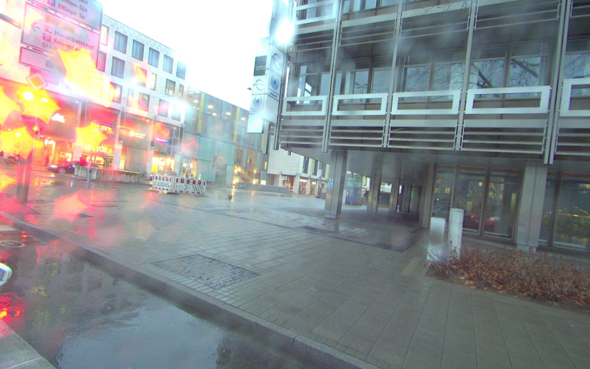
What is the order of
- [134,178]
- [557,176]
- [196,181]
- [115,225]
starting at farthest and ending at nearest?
[134,178]
[196,181]
[557,176]
[115,225]

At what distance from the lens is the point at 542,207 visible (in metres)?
10.5

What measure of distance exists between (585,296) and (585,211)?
27.0m

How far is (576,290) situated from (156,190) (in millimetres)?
20325

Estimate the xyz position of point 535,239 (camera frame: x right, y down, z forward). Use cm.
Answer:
(831, 155, 1056)

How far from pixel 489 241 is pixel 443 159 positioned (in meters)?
4.22

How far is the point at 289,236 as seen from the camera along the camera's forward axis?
8.22m

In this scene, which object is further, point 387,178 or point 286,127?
point 387,178

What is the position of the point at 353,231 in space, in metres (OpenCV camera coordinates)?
(2.14, 1.38, 11.36)

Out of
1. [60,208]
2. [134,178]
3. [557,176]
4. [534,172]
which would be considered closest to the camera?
[60,208]

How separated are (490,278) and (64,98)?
4994cm

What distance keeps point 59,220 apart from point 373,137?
10463mm

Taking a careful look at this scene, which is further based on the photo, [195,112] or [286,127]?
[195,112]

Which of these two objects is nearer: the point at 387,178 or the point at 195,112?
the point at 387,178

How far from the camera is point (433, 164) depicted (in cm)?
1477

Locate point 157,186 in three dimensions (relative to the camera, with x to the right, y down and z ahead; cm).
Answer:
(-912, -39, 1990)

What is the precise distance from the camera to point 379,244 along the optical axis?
29.8 ft

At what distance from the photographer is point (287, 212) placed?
1485 centimetres

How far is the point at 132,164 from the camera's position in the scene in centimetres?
5015

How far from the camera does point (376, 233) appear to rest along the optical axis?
36.2ft

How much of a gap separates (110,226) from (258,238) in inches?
138

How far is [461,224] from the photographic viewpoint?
722 centimetres

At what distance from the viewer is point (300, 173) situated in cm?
7509
